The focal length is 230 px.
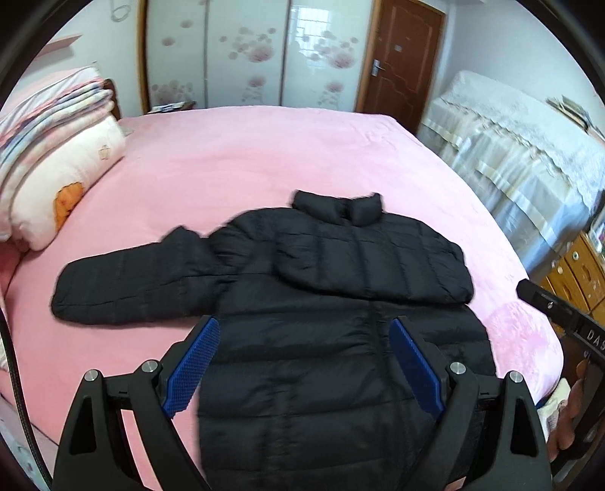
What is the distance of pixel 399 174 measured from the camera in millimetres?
762

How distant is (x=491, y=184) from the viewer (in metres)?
1.004

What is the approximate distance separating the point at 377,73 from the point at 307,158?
2.418m

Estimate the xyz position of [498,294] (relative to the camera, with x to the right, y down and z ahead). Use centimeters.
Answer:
(50.9, 9.7, 44.2)

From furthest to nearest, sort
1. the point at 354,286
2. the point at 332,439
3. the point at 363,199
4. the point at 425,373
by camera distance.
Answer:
1. the point at 363,199
2. the point at 354,286
3. the point at 332,439
4. the point at 425,373

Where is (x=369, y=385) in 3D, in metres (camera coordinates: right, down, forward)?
(0.094, 0.178, 0.279)

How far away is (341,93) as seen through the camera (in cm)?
178.4

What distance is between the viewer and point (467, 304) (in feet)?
1.387

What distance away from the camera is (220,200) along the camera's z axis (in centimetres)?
58.6

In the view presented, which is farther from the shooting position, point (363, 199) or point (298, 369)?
point (363, 199)

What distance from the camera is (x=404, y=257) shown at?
1.418 ft

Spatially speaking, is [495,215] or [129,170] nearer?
[129,170]

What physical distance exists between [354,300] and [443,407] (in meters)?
0.328

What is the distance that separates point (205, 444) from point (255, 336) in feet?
0.596

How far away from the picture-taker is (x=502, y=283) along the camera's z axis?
0.465 metres

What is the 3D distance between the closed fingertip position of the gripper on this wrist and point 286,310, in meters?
0.226

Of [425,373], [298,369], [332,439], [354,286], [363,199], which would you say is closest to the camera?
[425,373]

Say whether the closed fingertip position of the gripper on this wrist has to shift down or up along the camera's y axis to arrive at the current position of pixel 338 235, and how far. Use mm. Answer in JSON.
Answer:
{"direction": "up", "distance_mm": 77}

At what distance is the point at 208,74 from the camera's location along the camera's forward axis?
5.064ft

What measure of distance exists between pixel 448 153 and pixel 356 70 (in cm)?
114.1

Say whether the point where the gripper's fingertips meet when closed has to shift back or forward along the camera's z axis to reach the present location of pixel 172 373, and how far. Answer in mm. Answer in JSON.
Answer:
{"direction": "back", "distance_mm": 65}

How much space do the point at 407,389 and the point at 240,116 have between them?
1.401m

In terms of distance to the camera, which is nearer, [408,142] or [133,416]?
[133,416]

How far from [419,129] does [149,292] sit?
2315 mm

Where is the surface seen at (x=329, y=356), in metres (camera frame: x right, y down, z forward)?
(0.039, 0.141, 0.310)

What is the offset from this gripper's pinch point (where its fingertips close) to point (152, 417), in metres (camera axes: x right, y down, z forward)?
(-0.043, 0.012, -0.086)

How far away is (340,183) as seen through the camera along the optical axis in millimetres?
679
